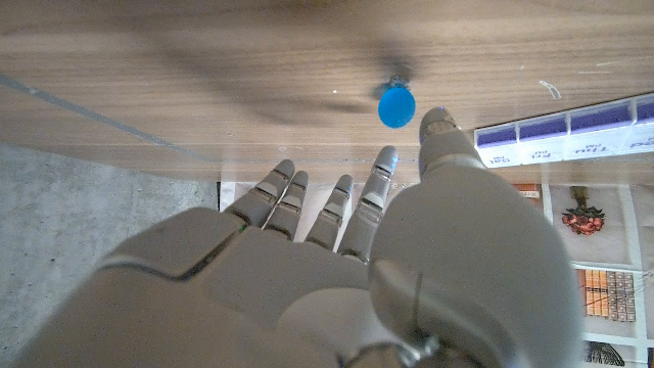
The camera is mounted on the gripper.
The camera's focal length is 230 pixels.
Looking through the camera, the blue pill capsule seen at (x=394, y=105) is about 15 cm away.
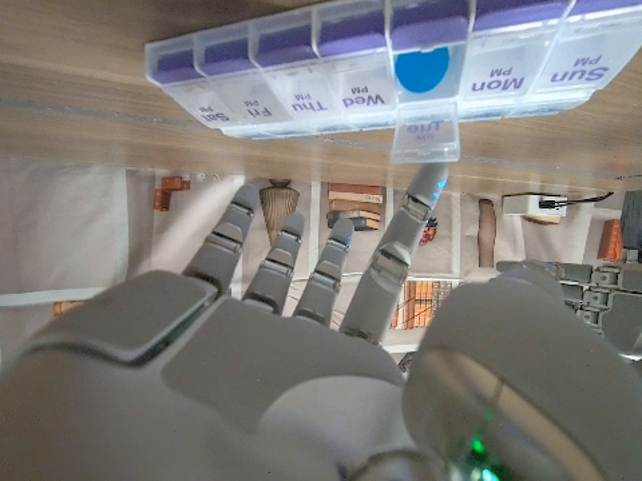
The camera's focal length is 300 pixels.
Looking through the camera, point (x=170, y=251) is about 53 cm away.
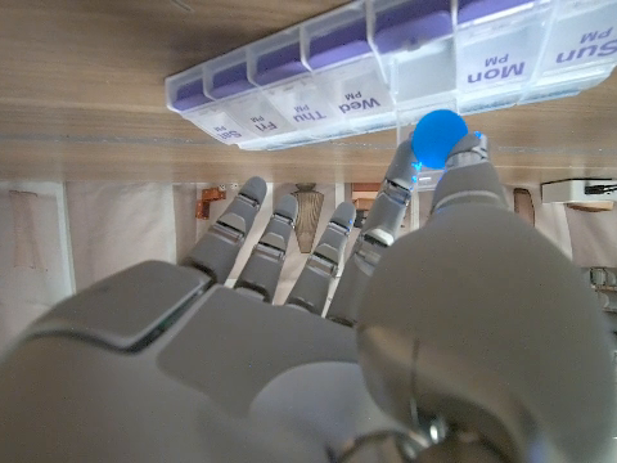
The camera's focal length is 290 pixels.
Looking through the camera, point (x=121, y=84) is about 19 cm away.
